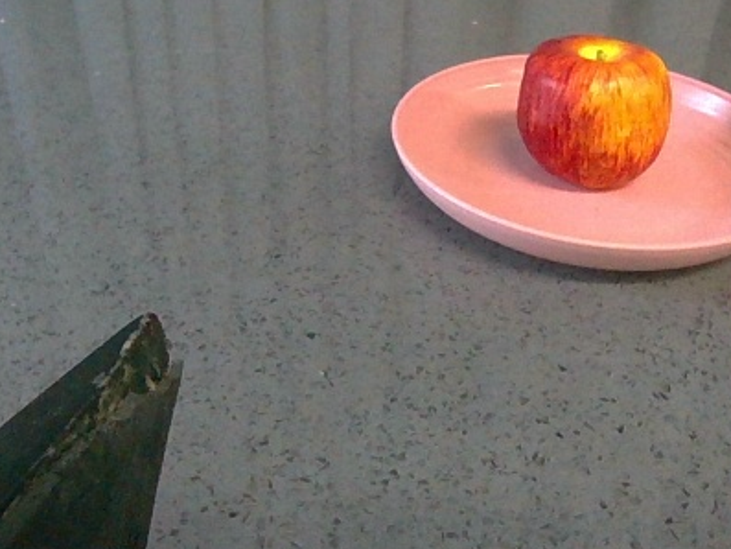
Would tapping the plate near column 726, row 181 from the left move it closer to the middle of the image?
no

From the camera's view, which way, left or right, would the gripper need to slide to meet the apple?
right

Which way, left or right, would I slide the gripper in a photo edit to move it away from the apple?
left

